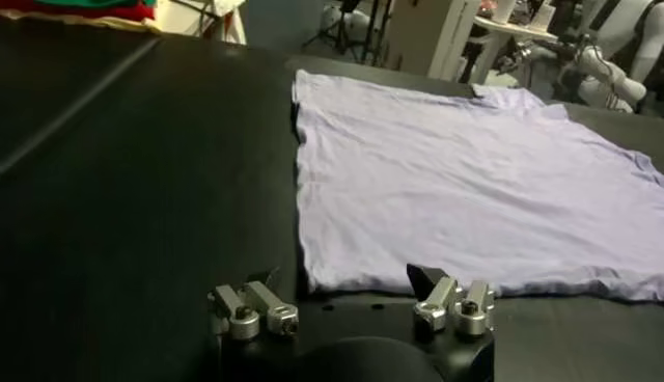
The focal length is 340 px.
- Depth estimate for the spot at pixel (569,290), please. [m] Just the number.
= 0.277
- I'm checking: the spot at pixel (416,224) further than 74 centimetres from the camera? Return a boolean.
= False
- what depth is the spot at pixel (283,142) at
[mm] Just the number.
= 395
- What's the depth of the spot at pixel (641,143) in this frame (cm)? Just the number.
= 54.1
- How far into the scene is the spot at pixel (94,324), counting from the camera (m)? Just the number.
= 0.203
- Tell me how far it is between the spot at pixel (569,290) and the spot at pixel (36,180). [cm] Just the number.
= 45.8
